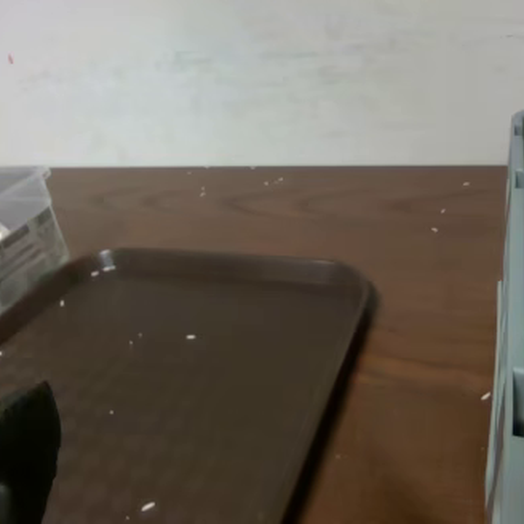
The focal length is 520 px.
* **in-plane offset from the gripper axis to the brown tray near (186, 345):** left: 10.8 cm; down: 16.5 cm
